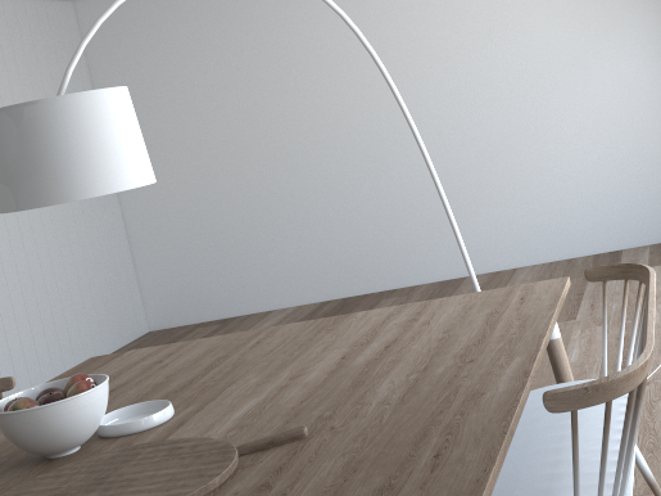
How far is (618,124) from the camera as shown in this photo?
27.4ft

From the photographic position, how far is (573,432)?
2.40m

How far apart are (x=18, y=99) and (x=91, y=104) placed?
5.59 metres

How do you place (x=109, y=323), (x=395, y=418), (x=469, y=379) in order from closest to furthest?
1. (x=395, y=418)
2. (x=469, y=379)
3. (x=109, y=323)

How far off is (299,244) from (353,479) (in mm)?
6947

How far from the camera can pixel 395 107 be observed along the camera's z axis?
8.79 meters

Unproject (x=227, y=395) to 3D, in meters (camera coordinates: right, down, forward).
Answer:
(-0.29, 0.42, 3.28)

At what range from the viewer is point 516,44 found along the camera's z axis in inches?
332

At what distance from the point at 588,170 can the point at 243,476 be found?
6434 mm

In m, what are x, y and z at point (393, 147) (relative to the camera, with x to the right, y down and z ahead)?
(0.49, -0.79, 8.86)

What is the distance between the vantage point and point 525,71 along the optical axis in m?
8.47

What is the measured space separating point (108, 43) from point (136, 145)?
6450 mm

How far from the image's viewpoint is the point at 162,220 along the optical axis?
31.2 feet

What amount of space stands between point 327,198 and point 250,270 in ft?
2.97

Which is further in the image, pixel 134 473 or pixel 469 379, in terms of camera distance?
pixel 469 379

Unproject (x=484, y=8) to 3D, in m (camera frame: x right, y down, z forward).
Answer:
(1.16, -1.81, 8.46)

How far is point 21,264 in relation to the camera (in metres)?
8.10

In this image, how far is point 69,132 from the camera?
308cm

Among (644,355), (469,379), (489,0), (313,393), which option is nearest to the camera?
(644,355)

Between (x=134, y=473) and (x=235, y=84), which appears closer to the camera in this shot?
(x=134, y=473)

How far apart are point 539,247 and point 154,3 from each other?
12.1 feet

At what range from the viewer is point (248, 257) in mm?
9359

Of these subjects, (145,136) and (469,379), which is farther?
(145,136)
